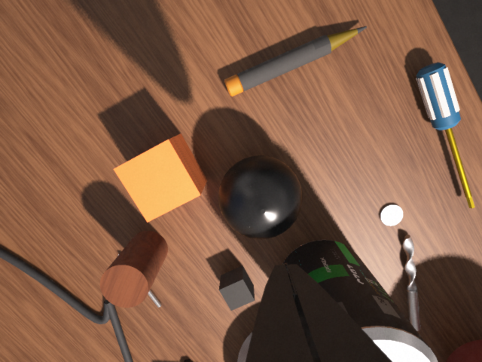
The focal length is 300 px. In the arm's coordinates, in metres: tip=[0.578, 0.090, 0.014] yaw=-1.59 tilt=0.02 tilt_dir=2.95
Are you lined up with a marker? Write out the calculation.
Marker: pixel (288, 61)
Going straight down, the gripper lands at: (273, 230)
Offset right in the picture ≈ 0.016 m
Offset up in the picture ≈ 0.107 m
Picture right, in the arm's axes = (cos(yaw), sin(yaw)) = (cos(-1.59), sin(-1.59)) = (-0.019, -1.000)
Picture up, in the arm's axes = (-sin(yaw), cos(yaw)) = (1.000, -0.019)
Move = offset right × picture right + offset up × picture up = 0.016 × (-0.019, -1.000) + 0.107 × (1.000, -0.019) = (0.107, -0.018) m
New position = tip + move = (0.578, 0.090) + (0.107, -0.018) = (0.685, 0.072) m
Distance to move = √(0.107² + (-0.018)²) = 0.109 m
Lined up (within 0.02 m)? 0.109 ≥ 0.02, so no
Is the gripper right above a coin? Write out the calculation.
Coin: pixel (391, 214)
Going straight down, the gripper lands at: (273, 230)
Offset right in the picture ≈ 0.101 m
Offset up in the picture ≈ -0.013 m (as if seen from straight overhead; perspective puts the point's pixel above the landing spot)
Picture right, in the arm's axes = (cos(yaw), sin(yaw)) = (cos(-1.59), sin(-1.59)) = (-0.019, -1.000)
Picture up, in the arm's axes = (-sin(yaw), cos(yaw)) = (1.000, -0.019)
Move = offset right × picture right + offset up × picture up = 0.101 × (-0.019, -1.000) + (-0.013) × (1.000, -0.019) = (-0.015, -0.101) m
New position = tip + move = (0.578, 0.090) + (-0.015, -0.101) = (0.563, -0.011) m
Distance to move = √((-0.015)² + (-0.101)²) = 0.102 m
Lined up (within 0.02 m)? 0.102 ≥ 0.02, so no
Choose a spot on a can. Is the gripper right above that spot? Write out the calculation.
Can: pixel (361, 298)
Going straight down, the gripper lands at: (273, 230)
Offset right in the picture ≈ 0.047 m
Offset up in the picture ≈ -0.032 m
Picture right, in the arm's axes = (cos(yaw), sin(yaw)) = (cos(-1.59), sin(-1.59)) = (-0.019, -1.000)
Picture up, in the arm's axes = (-sin(yaw), cos(yaw)) = (1.000, -0.019)
Move = offset right × picture right + offset up × picture up = 0.047 × (-0.019, -1.000) + (-0.032) × (1.000, -0.019) = (-0.033, -0.046) m
New position = tip + move = (0.578, 0.090) + (-0.033, -0.046) = (0.545, 0.044) m
Distance to move = √((-0.033)² + (-0.046)²) = 0.057 m
Lined up (within 0.02 m)? 0.057 ≥ 0.02, so no
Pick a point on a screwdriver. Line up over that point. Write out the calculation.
Screwdriver: pixel (443, 111)
Going straight down, the gripper lands at: (273, 230)
Offset right in the picture ≈ 0.124 m
Offset up in the picture ≈ 0.069 m
Picture right, in the arm's axes = (cos(yaw), sin(yaw)) = (cos(-1.59), sin(-1.59)) = (-0.019, -1.000)
Picture up, in the arm's axes = (-sin(yaw), cos(yaw)) = (1.000, -0.019)
Move = offset right × picture right + offset up × picture up = 0.124 × (-0.019, -1.000) + 0.069 × (1.000, -0.019) = (0.067, -0.125) m
New position = tip + move = (0.578, 0.090) + (0.067, -0.125) = (0.645, -0.035) m
Distance to move = √(0.067² + (-0.125)²) = 0.142 m
Already lined up (within 0.02 m)? 0.142 ≥ 0.02, so no
